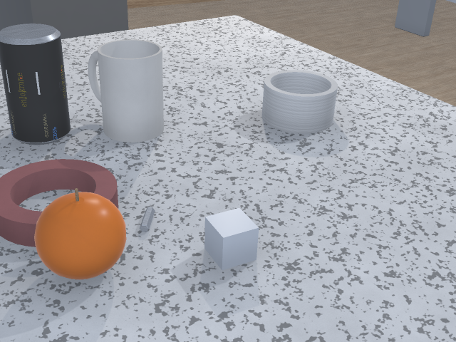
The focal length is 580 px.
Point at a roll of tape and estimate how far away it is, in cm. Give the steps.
Position in the image: (296, 105)
Endpoints: (263, 98), (334, 104)
Span in pixels = √((334 − 263)² + (104 − 98)²) = 71 px
Physical span ≈ 8.7 cm
Distance from the camera = focal length × physical span ÷ span in pixels = 580 × 8.7 ÷ 71 = 71.1 cm
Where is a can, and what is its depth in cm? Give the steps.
Position in the image: (35, 83)
Endpoints: (27, 23), (40, 144)
Span in pixels = √((40 − 27)² + (144 − 23)²) = 122 px
Physical span ≈ 13.2 cm
Distance from the camera = focal length × physical span ÷ span in pixels = 580 × 13.2 ÷ 122 = 62.8 cm
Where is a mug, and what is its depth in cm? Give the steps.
Position in the image: (129, 89)
Endpoints: (124, 40), (127, 142)
Span in pixels = √((127 − 124)² + (142 − 40)²) = 102 px
Physical span ≈ 12.1 cm
Distance from the camera = focal length × physical span ÷ span in pixels = 580 × 12.1 ÷ 102 = 68.8 cm
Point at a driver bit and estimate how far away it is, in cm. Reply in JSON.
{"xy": [147, 219], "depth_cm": 52.6}
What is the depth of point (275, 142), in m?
0.689
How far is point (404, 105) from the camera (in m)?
0.802
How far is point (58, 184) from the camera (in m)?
0.577
